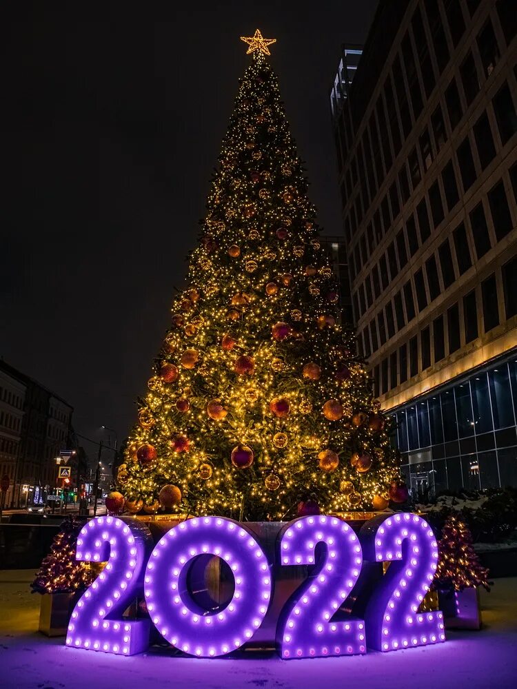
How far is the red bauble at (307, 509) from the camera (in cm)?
739.1
